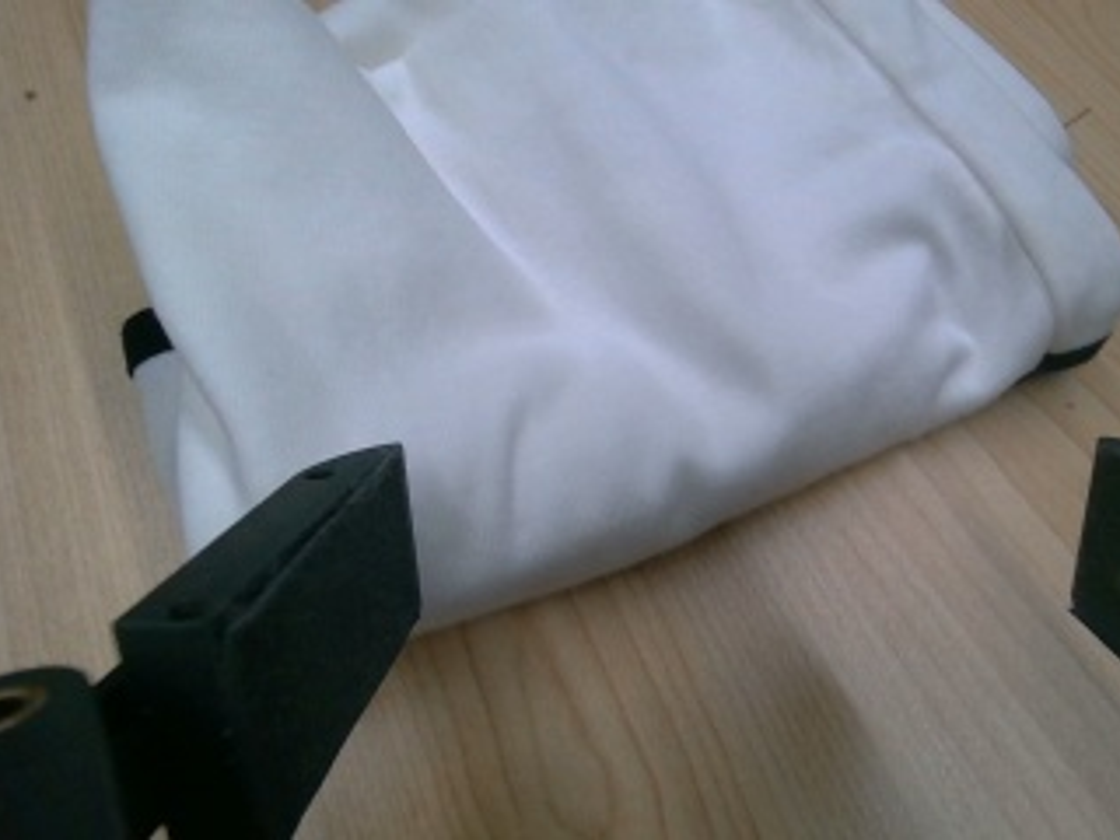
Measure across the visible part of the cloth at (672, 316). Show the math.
True size ≈ 16.3 cm
Edge pixels: (159, 316), (1118, 316)
Size in the image = 1118 - 159 = 959 px
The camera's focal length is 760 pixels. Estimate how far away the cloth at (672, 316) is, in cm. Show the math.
Depth = focal length * true size / size in the image = 760 * 16.3 / 959 = 12.9 cm
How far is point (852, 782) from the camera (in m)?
0.123
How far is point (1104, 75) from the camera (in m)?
0.226
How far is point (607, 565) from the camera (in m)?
0.123
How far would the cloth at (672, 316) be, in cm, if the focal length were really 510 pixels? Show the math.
Depth = focal length * true size / size in the image = 510 * 16.3 / 959 = 8.7 cm
